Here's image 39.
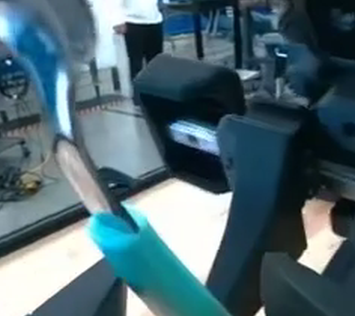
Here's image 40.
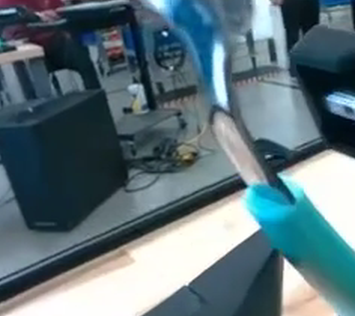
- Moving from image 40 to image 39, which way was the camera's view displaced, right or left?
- Right
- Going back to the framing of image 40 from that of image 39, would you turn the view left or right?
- Left
